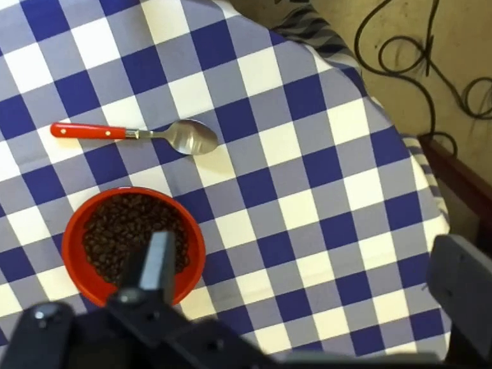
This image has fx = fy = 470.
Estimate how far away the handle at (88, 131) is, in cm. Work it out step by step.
Real size ~ 8.6 cm
Edge pixels: (50, 129), (126, 134)
Apparent size = sqrt((126 - 50)**2 + (134 - 129)**2) = 76 px
Distance = focal length * real size / apparent size = 470 * 8.6 / 76 = 53.2 cm
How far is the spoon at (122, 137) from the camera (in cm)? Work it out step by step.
Real size ~ 18.5 cm
Edge pixels: (55, 137), (216, 137)
Apparent size = 216 - 55 = 161 px
Distance = focal length * real size / apparent size = 470 * 18.5 / 161 = 54.0 cm
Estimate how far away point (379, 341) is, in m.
0.65
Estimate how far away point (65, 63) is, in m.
0.52
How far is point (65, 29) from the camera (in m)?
0.50
